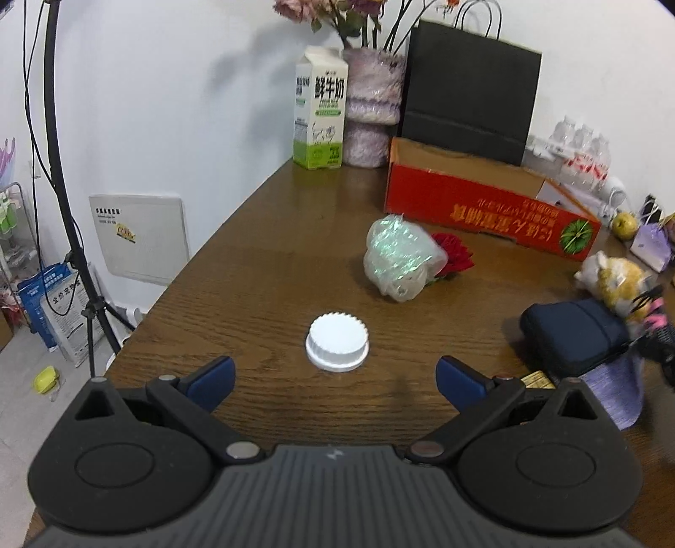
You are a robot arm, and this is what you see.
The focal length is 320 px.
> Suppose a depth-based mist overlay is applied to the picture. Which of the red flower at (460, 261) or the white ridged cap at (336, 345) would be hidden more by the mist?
The red flower
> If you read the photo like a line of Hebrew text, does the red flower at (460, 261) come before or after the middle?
Before
